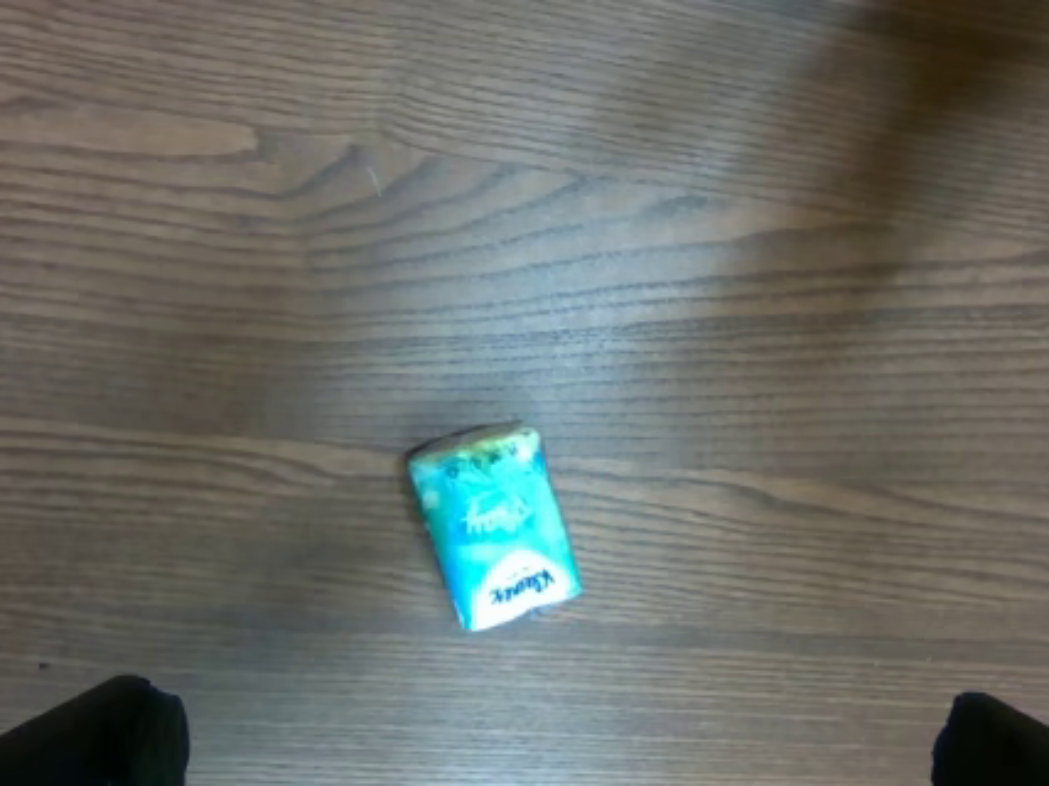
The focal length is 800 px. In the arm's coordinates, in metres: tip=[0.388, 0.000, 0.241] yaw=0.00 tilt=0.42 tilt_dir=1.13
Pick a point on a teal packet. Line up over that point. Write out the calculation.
Teal packet: at (482, 480)
Spot straight below the gripper: (446, 490)
Error right in the image ≈ 0.014 m
Error up in the image ≈ 0.004 m
Image right, in the arm's axes = (cos(yaw), sin(yaw)) = (cos(0.00), sin(0.00)) = (1.000, 0.000)
Image up, in the arm's axes = (-sin(yaw), cos(yaw)) = (0.000, 1.000)
Move = error right × image right + error up × image up = 0.014 × (1.000, 0.000) + 0.004 × (0.000, 1.000) = (0.014, 0.004) m
Target = tip + move = (0.388, 0.000) + (0.014, 0.004) = (0.402, 0.004) m
Length of the move = √(0.014² + 0.004²) = 0.015 m
Lined up to begin with (within 0.02 m)? 0.015 < 0.02, so yes
